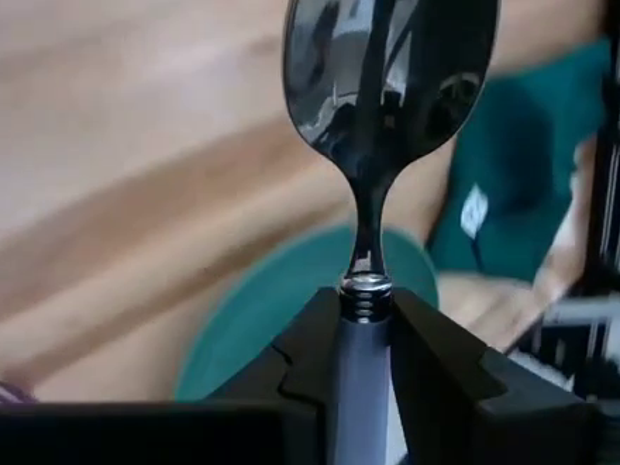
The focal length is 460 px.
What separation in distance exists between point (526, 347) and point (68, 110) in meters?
0.87

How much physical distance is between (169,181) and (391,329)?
0.21 meters

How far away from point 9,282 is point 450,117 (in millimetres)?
246

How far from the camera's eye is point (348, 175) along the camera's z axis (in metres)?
0.10

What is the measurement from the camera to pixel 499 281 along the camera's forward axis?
0.51 metres

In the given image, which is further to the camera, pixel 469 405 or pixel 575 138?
pixel 575 138

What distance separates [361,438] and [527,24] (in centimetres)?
43.9

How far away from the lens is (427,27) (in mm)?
92

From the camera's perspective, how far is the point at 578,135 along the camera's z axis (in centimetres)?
49.1

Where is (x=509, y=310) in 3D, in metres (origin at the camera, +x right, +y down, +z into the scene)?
(0.256, 0.100, 0.572)

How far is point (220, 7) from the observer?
25.5cm

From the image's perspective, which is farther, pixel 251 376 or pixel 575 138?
pixel 575 138

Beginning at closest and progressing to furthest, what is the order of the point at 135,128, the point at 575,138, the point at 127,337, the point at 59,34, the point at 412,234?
the point at 59,34, the point at 135,128, the point at 127,337, the point at 412,234, the point at 575,138

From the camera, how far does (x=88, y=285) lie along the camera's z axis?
26.8cm

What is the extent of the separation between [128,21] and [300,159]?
0.432 feet

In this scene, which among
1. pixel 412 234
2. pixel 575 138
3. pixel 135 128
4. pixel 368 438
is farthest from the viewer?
pixel 575 138

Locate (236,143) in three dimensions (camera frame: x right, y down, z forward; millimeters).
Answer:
(-46, -56, 287)

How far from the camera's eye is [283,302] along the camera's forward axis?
33.8 cm

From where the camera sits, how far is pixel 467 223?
1.436 feet

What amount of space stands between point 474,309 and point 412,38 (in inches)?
18.76

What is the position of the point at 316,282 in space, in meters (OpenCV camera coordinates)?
(0.005, 0.038, 0.353)

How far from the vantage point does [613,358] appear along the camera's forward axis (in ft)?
2.67

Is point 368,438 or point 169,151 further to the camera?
point 169,151
